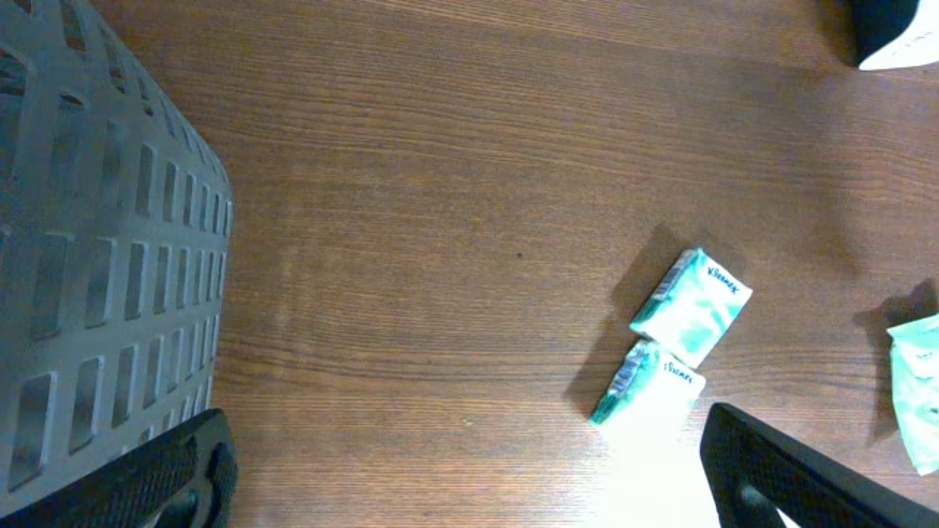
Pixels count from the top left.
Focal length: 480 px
tcp to the grey basket seen at (88, 279) along the approach axis, how far
I need it in inches. Don't use digits.
Answer:
two inches
hmm, the grey basket seen at (88, 279)... left of my hand or right?
Answer:
left
